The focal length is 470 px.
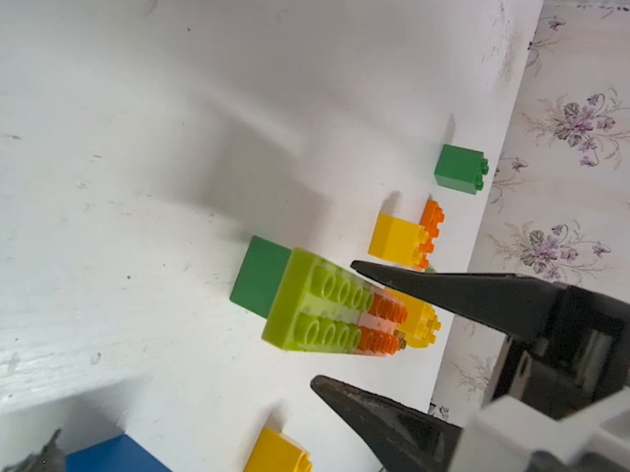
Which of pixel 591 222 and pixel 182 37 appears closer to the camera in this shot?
pixel 182 37

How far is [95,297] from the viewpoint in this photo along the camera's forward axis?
0.154m

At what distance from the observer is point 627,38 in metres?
0.785

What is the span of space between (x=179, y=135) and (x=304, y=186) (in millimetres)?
99

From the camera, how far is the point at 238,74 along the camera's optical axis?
0.599 ft

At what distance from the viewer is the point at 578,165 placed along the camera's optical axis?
81.8 centimetres

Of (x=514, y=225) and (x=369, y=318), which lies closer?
(x=369, y=318)

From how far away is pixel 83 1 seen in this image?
12.2 cm

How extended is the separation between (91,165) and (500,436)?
0.131 m

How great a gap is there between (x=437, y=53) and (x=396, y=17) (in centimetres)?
9.8

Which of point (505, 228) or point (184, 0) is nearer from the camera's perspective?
point (184, 0)

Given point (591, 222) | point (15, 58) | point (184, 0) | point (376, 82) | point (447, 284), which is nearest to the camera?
point (15, 58)

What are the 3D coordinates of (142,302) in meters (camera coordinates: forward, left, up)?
(0.173, 0.065, -0.023)

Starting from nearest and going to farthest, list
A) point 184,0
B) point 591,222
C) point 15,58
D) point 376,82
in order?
point 15,58
point 184,0
point 376,82
point 591,222

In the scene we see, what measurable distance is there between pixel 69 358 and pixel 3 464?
0.111 ft

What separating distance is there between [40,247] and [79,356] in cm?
4.2

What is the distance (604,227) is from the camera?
802mm

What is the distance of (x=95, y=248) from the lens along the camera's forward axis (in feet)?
0.486

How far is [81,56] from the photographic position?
12.6cm

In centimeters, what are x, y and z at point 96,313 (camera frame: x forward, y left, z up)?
(15.6, 7.4, -2.4)

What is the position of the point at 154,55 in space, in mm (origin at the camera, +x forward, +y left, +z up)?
(146, 52, 55)

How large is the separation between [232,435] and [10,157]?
0.191 meters

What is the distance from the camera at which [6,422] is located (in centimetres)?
13.9
